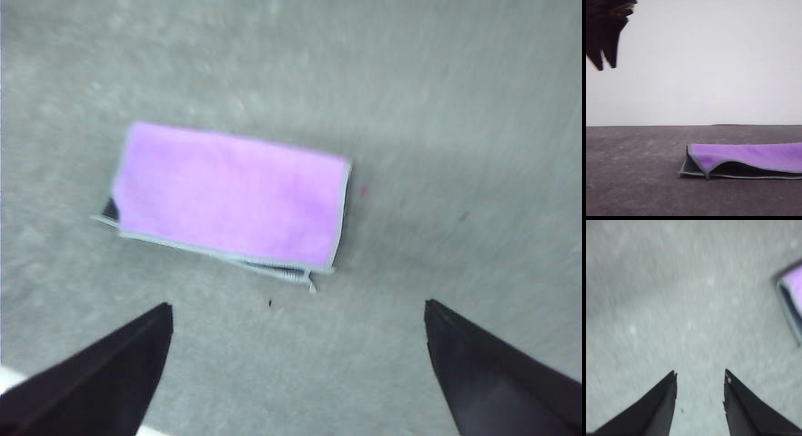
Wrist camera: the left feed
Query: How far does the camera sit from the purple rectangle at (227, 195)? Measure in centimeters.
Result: The camera is 39.4 centimeters from the purple rectangle at (227, 195).
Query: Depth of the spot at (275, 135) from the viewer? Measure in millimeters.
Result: Estimated at 415 millimeters.
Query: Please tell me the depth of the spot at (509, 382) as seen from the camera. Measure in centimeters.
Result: I'd say 8.3 centimeters.
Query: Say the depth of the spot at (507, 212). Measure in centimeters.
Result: About 35.6 centimeters from the camera.
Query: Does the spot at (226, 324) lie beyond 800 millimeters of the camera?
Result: no
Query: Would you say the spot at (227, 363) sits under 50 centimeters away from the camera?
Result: yes
